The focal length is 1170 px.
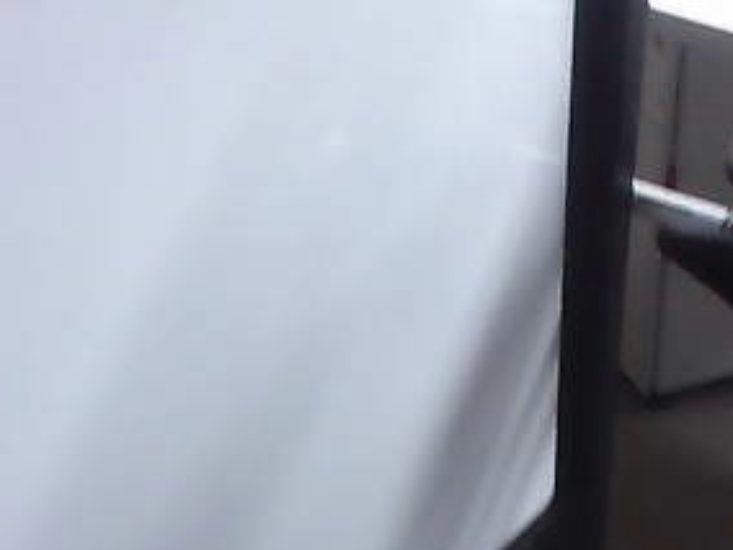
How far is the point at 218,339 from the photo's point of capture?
0.395 metres

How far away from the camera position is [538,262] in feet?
1.796

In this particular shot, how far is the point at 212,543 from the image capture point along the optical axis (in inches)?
16.69

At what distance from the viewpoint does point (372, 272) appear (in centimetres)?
44.9

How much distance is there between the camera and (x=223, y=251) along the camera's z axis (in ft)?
1.264

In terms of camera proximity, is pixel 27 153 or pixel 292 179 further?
pixel 292 179

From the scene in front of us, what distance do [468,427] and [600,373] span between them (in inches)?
4.21

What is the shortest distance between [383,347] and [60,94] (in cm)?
18.7

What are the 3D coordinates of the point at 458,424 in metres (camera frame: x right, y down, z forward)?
(0.042, 0.069, 0.536)

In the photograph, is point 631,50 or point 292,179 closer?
point 292,179

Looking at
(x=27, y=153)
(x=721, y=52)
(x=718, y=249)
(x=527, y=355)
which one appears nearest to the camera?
(x=27, y=153)

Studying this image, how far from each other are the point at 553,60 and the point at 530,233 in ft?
0.259

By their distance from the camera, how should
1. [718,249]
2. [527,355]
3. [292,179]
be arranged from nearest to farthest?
[292,179], [718,249], [527,355]

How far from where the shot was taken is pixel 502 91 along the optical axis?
0.480m

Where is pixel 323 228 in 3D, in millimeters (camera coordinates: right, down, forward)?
(-15, -16, 420)

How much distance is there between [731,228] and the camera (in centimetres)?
49.2

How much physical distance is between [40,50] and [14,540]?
0.142 m

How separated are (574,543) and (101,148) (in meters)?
0.445

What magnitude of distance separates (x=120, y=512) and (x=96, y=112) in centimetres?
13.1

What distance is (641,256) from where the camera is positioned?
1.660 meters

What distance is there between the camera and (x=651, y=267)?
1.660m

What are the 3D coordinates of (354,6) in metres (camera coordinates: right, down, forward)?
(-0.003, -0.088, 0.398)

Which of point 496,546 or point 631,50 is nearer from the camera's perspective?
point 631,50
